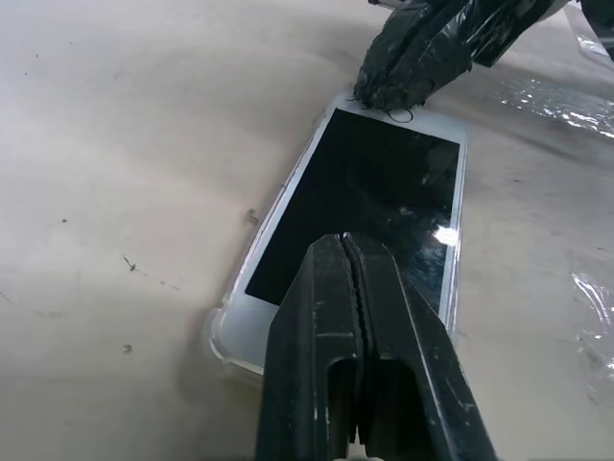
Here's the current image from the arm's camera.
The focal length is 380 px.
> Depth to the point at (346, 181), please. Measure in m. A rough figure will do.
0.13 metres
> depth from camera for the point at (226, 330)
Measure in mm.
93 millimetres
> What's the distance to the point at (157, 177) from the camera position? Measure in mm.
128 millimetres
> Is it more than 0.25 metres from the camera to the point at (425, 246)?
no
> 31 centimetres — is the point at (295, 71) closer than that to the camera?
yes
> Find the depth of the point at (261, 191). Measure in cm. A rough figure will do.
13 centimetres
